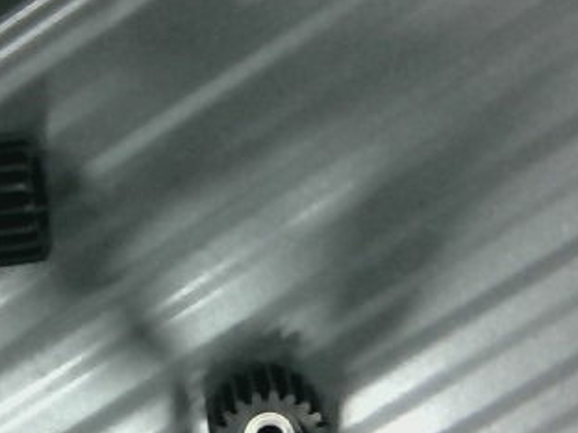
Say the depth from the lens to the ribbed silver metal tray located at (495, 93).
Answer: 0.157 meters
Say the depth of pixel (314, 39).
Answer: 0.150 meters
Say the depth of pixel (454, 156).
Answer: 0.158 meters
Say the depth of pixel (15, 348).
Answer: 0.155 meters
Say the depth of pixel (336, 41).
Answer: 0.151 meters
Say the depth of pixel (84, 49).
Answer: 0.145 meters
